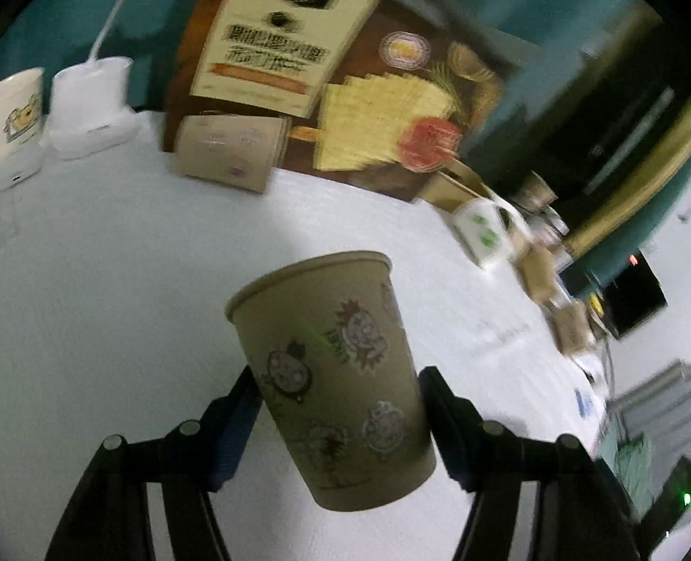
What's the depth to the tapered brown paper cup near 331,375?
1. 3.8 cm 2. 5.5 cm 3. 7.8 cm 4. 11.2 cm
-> 3
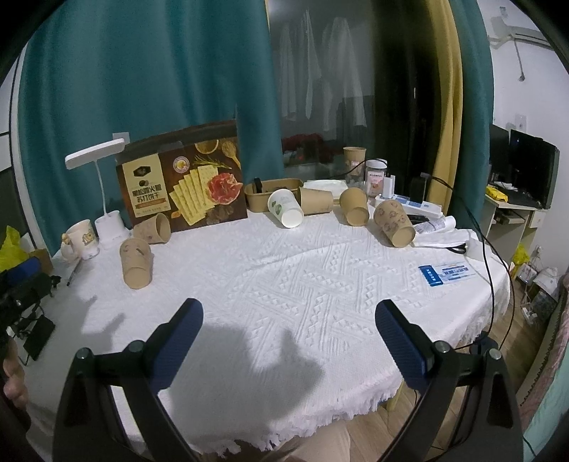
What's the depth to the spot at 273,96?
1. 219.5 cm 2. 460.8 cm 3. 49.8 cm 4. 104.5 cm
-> 3
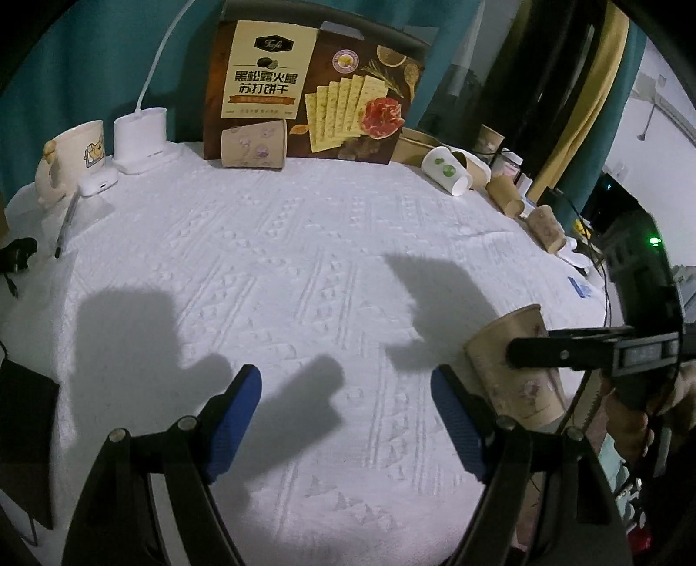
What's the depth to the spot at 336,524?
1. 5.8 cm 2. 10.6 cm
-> 2
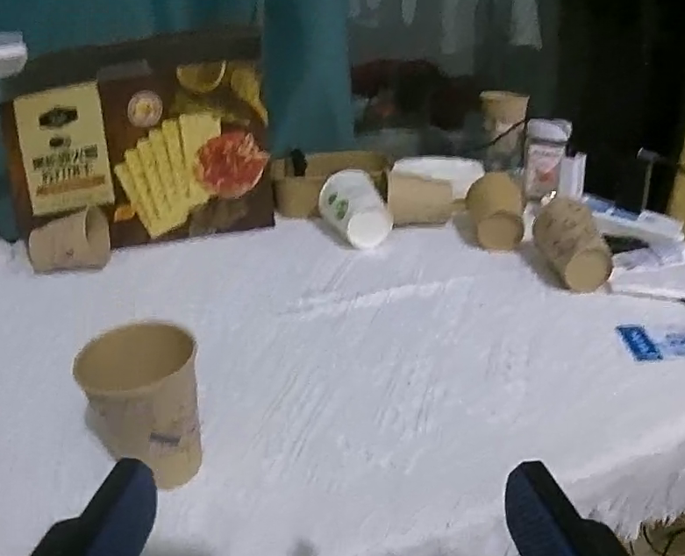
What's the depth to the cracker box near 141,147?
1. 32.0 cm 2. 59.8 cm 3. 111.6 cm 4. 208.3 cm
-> 2
